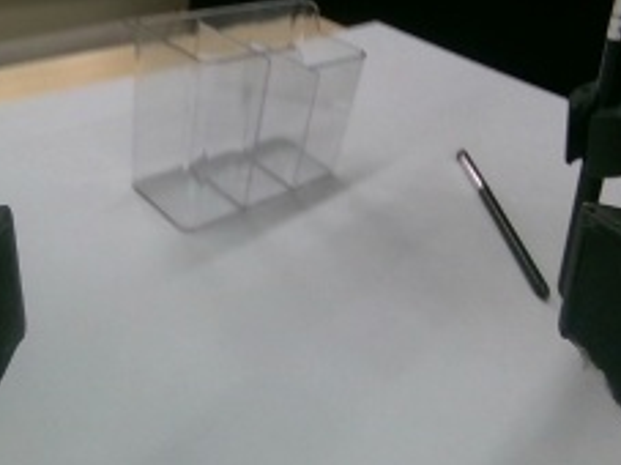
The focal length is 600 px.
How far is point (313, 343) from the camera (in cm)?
27.3
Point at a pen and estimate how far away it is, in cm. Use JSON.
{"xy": [512, 239], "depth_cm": 35.4}
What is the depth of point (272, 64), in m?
0.299
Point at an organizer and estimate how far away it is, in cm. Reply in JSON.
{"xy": [247, 75], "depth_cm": 29.3}
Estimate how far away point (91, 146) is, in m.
0.390
